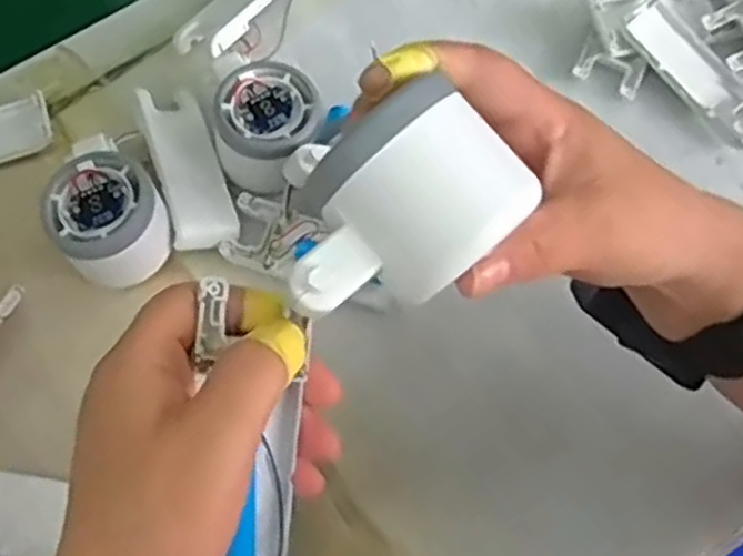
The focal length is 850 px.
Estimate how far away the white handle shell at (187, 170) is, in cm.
49.0
